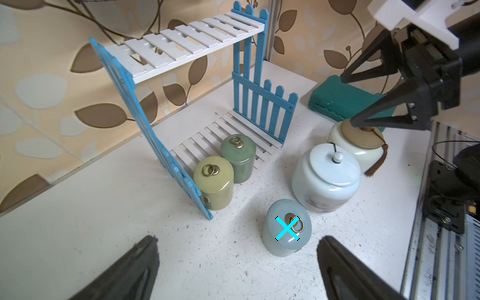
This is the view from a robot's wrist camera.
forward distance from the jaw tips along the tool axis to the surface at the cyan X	13.3 centimeters
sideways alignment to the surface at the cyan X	Right 8.0 centimeters
